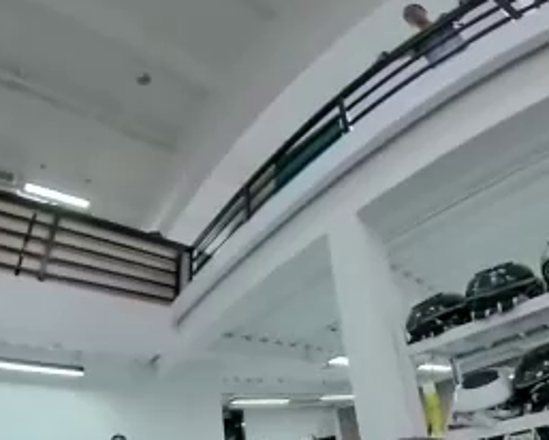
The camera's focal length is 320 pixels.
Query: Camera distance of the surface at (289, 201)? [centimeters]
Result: 217 cm, roughly.
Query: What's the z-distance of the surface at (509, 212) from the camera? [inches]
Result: Roughly 84 in.
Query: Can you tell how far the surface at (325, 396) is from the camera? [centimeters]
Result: Its depth is about 556 cm.
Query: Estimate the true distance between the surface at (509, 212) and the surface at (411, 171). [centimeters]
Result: Somewhere around 125 cm.
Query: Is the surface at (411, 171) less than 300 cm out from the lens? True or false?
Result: True
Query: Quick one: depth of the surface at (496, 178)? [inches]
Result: Close to 73 in.
